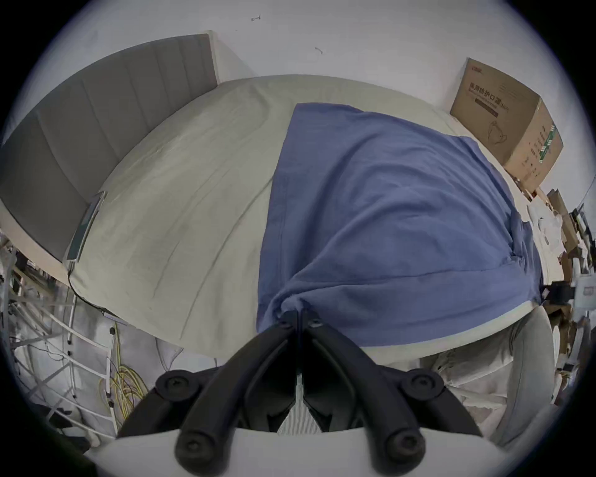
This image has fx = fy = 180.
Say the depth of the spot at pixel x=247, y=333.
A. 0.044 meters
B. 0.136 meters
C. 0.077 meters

B

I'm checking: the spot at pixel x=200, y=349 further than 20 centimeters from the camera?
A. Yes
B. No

B

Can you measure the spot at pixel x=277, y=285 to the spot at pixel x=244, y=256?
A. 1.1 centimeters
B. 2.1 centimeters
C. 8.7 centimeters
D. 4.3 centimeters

D

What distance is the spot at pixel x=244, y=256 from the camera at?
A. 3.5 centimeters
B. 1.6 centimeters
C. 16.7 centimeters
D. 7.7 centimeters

C

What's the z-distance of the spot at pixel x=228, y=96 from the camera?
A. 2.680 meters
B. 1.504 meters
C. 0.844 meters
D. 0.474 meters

D

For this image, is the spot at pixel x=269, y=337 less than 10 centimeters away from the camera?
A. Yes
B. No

A

